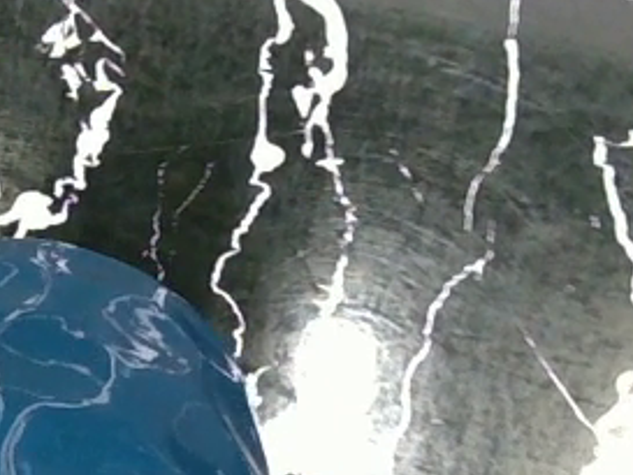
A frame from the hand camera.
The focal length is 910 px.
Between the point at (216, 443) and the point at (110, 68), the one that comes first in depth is the point at (216, 443).
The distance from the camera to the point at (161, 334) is 0.126 meters.
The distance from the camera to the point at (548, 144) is 0.224 meters.
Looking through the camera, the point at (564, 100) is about 0.223 meters away.
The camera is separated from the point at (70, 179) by 0.212 meters.
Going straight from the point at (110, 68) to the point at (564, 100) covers 0.106 meters.
